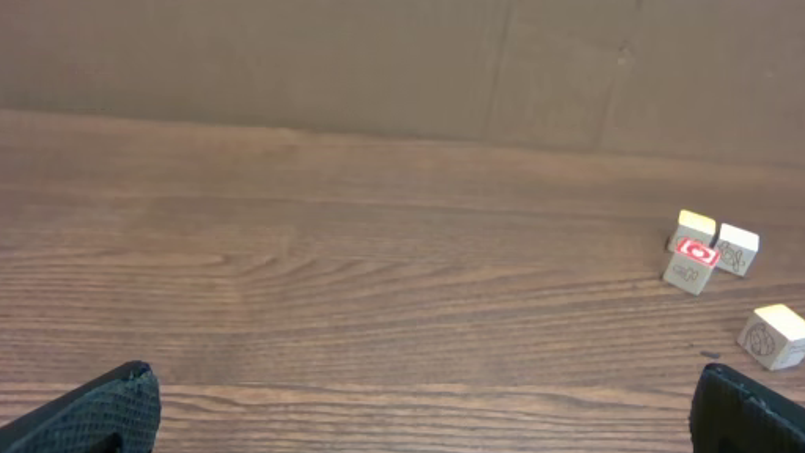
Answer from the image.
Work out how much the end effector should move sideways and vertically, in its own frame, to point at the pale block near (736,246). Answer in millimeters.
right by 271 / down by 145
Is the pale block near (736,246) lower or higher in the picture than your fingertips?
higher
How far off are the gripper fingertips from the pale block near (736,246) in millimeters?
433
